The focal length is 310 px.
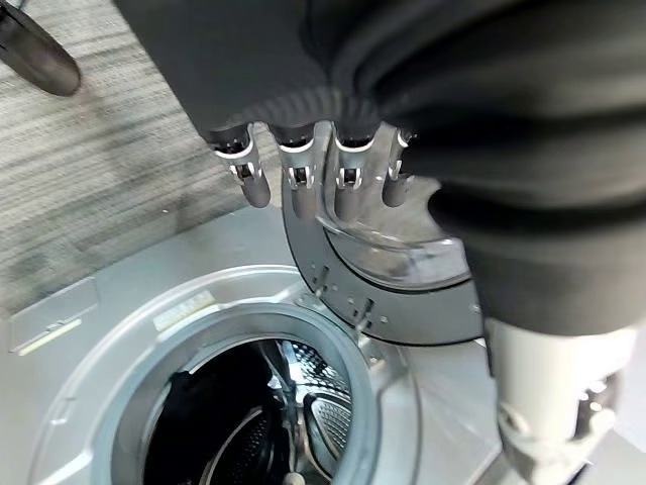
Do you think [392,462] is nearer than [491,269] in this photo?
No

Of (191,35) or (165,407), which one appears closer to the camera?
(191,35)

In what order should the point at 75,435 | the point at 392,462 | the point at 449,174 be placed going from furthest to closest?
the point at 75,435 → the point at 392,462 → the point at 449,174

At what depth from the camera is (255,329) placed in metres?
0.482

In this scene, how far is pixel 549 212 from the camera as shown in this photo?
2.08 inches

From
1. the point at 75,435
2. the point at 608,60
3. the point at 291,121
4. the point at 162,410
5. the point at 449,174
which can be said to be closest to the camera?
the point at 608,60

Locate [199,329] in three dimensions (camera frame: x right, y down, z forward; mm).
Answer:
(-188, 99, 453)

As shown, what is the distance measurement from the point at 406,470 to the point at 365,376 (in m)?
0.100

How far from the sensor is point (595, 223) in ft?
0.163

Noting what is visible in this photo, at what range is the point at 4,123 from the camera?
1.338 ft

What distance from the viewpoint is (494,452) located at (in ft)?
1.026

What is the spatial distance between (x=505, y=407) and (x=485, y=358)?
0.339 m

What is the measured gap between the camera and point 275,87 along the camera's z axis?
0.072 m

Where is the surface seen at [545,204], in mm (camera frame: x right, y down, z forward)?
(35, -9, 52)

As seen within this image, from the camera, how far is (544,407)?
7.2cm

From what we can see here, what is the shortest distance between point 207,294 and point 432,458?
36.7 cm

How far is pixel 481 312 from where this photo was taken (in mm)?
73

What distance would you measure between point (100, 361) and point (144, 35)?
0.480m

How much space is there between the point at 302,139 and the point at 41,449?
1.535 feet

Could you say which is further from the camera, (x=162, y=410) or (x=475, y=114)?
(x=162, y=410)

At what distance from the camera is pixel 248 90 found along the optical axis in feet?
0.241

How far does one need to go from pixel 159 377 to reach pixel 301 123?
44.9cm

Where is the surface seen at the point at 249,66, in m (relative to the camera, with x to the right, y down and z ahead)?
(-0.017, -0.041, 0.067)
